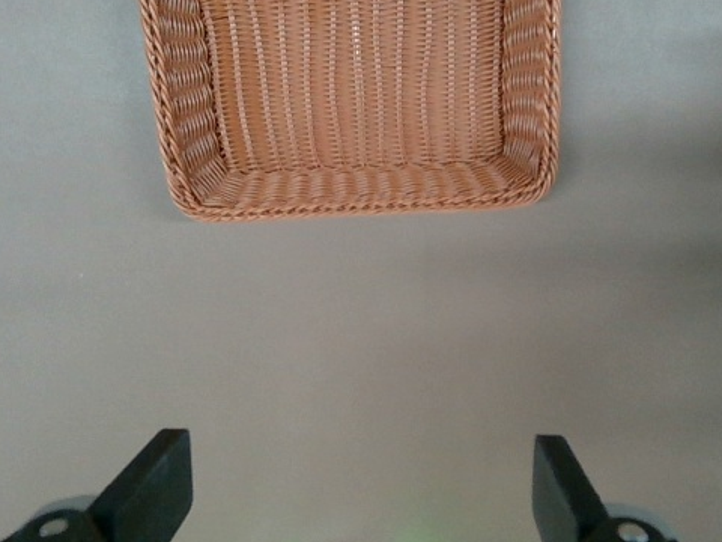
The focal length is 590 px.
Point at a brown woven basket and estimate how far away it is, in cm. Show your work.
Pixel: (351, 62)
Endpoints: (150, 71), (559, 52)
Span in pixels = √((559 - 150)² + (71 - 52)²) = 409 px
True span ≈ 34.6 cm
Depth = focal length · true span / span in pixels = 590 · 34.6 / 409 = 49.9 cm
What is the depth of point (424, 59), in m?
0.551
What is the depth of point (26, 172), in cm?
55.6
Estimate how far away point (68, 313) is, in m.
0.593
